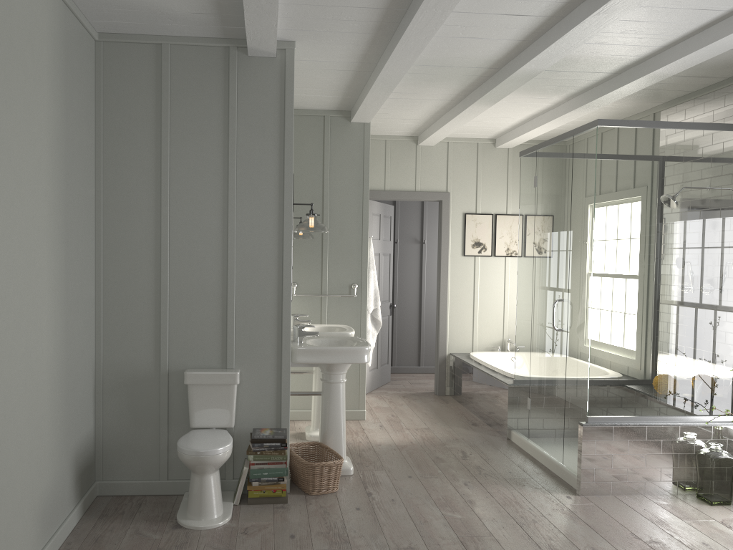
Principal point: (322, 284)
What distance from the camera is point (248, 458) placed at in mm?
3735

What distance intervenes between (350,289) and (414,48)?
8.29 ft

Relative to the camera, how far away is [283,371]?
3.92 m

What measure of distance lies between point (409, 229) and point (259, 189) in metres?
4.49

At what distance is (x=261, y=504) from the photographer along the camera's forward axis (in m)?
3.77

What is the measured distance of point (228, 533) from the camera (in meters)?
3.36

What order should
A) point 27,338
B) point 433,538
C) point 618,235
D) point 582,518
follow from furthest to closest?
point 618,235 > point 582,518 > point 433,538 > point 27,338

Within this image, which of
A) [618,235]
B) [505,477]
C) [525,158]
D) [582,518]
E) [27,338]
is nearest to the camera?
[27,338]

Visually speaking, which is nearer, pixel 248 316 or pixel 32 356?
pixel 32 356

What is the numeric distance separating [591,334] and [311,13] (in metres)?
2.56

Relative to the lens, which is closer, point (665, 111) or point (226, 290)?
point (226, 290)

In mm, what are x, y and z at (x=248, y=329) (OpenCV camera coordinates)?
(-453, 272, 3898)

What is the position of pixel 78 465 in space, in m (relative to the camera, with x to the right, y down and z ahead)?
(-1.35, 1.00, 3.51)

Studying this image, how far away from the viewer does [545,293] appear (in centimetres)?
463

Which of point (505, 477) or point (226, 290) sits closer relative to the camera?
point (226, 290)

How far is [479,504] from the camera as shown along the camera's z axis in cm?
382

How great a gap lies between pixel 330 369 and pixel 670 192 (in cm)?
245

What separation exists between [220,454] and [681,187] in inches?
128

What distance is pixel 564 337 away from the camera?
14.2ft

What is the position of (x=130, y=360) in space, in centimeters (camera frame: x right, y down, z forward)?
(-117, 46, 385)

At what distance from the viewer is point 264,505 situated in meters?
3.76

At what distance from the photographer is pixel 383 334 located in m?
7.31

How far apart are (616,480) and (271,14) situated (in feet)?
11.3
